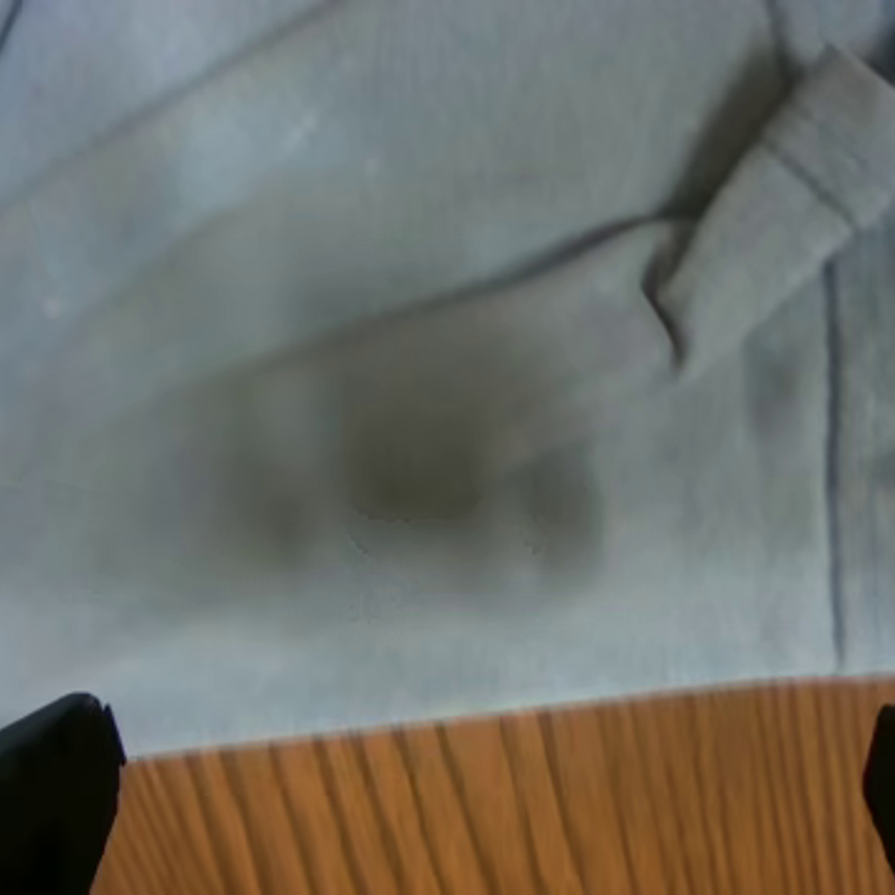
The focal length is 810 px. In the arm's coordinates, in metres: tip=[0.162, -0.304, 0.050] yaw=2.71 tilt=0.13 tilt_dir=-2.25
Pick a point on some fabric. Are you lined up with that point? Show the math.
Fabric: pixel (468, 386)
Spot straight below the gripper: (484, 536)
Error right in the picture ≈ -0.003 m
Error up in the picture ≈ 0.028 m
Picture right, in the arm's axes = (cos(yaw), sin(yaw)) = (cos(2.71), sin(2.71)) = (-0.908, 0.418)
Picture up, in the arm's axes = (-sin(yaw), cos(yaw)) = (-0.418, -0.908)
Move = error right × picture right + error up × picture up = -0.003 × (-0.908, 0.418) + 0.028 × (-0.418, -0.908) = (-0.009, -0.027) m
Goal = tip + move = (0.162, -0.304) + (-0.009, -0.027) = (0.153, -0.331) m
Length of the move = √((-0.009)² + (-0.027)²) = 0.028 m
Lined up (within 0.02 m)? 0.028 ≥ 0.02, so no
